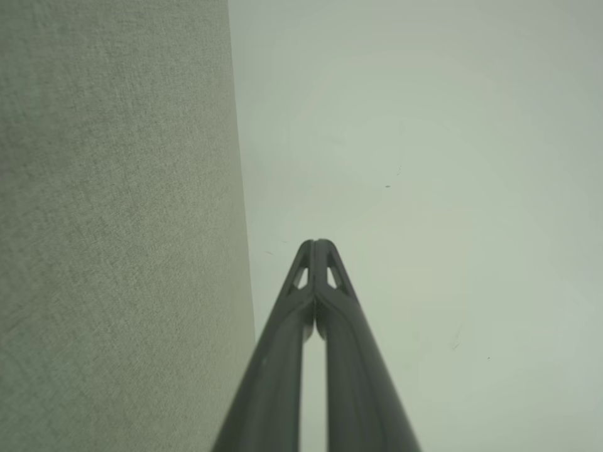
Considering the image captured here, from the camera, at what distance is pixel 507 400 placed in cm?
85.2

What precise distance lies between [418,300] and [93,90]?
707mm

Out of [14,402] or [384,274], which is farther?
[384,274]

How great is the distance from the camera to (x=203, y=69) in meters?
0.227

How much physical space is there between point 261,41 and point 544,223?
60.6cm

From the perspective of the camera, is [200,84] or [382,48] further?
[382,48]

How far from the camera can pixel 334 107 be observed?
20.26 inches

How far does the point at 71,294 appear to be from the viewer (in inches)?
5.27

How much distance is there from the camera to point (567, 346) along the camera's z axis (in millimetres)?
707

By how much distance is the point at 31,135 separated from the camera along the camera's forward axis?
0.107 m

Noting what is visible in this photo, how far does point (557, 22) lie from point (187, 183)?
57.2 centimetres

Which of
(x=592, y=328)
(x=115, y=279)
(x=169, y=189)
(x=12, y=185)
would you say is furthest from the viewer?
(x=592, y=328)

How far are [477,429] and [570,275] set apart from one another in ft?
1.938

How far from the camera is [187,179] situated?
22.0 centimetres

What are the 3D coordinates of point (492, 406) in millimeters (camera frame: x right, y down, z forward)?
(555, 529, 877)

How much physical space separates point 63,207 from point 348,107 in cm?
46.9

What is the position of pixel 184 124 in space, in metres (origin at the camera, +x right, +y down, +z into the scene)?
(-0.080, -0.070, 0.209)

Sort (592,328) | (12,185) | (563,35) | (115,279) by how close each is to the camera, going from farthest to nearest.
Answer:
(592,328) > (563,35) > (115,279) > (12,185)

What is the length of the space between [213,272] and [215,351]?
0.327 feet

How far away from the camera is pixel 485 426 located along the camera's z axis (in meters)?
0.902

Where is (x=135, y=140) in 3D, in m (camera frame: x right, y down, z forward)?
(-0.087, -0.045, 0.159)

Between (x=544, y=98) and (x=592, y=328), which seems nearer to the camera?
(x=544, y=98)

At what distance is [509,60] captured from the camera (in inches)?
17.81
